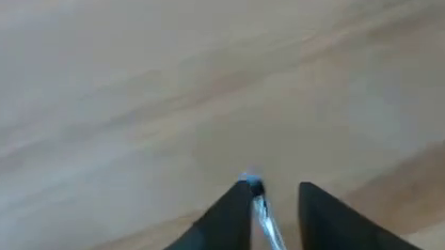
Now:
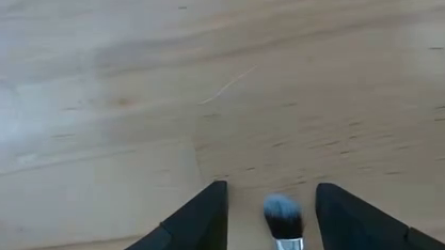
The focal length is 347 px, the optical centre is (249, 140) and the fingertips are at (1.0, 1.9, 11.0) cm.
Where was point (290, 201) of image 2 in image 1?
[257, 175]
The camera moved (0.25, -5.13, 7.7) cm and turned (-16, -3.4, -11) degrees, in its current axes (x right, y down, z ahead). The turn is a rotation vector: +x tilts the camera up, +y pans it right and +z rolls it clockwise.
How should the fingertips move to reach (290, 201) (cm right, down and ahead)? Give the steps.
In image 1: (257, 175)
Lens distortion: small
With the camera's turn undone = (257, 175) rotated by (16, 3.4, 11) degrees = (280, 81)
Parallax in y = 81 − 201 = -120 px
Pixels from centre = 81 − 140 = -59 px
Depth = (focal length × move down − pixels from centre × move ahead) / parallax = (347 × (-5.13) − (-59) × 7.7) / (-120) = (-1780.11 − (-454.3)) / (-120) = -1325.81 / (-120) = 11.0 cm
Right of the camera = (x − centre x) × depth / focal length = (290 − 249) × 11.0 / 347 = 1.3 cm
Down from the camera = (y − centre y) × depth / focal length = (201 − 140) × 11.0 / 347 = 1.9 cm
From the fingertips = (right, down, depth) − fingertips = (1.3, 1.9, 11.0) − (1.0, 1.9, 11.0) = (0.3, 0.0, 0.0) cm
Would closing now pinch that exact spot? yes
